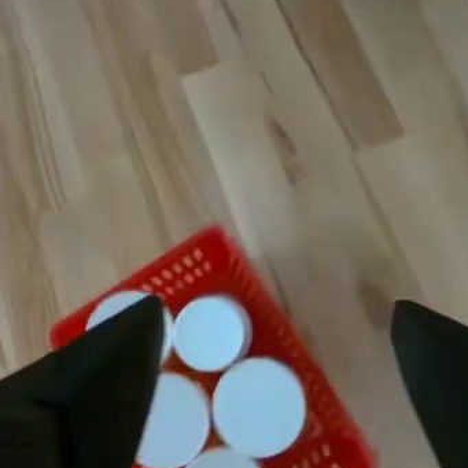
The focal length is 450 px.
The estimated depth of the red basket near (x=203, y=268) from the camera is 0.253 m.
To grasp the round white cap near (x=258, y=400), the gripper must open about 0.044 m.
The camera sees the round white cap near (x=258, y=400) at a depth of 0.212 m.
The 3D distance between the round white cap near (x=258, y=400) and the red basket near (x=203, y=268) comes to 0.079 m.
